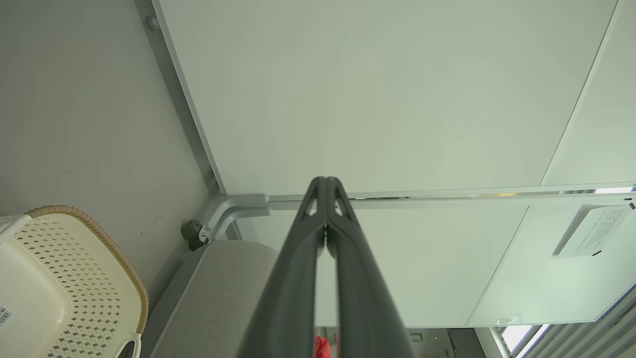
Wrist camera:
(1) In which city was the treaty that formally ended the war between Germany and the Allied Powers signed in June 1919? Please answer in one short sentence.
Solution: The treaty was signed in Versailles, France.
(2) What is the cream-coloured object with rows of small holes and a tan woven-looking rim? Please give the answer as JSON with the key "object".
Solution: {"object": "basket"}
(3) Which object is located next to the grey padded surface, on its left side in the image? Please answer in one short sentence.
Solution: A cream-coloured basket with a perforated side is next to the grey padded surface.
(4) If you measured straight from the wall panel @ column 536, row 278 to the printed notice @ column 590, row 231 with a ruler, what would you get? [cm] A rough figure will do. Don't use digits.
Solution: thirty-four centimetres
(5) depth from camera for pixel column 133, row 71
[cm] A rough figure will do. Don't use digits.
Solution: sixty-six centimetres
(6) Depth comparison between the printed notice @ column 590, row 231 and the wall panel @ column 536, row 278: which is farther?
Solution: the wall panel
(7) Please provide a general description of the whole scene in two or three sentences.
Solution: The photograph shows an indoor space, viewed at an unusual angle, with large pale panels filling much of the background. A dark gripper extends into the centre from the bottom edge, with a grey padded surface and a cream perforated basket to its left. A white sheet with printing is visible on the panel at the right.
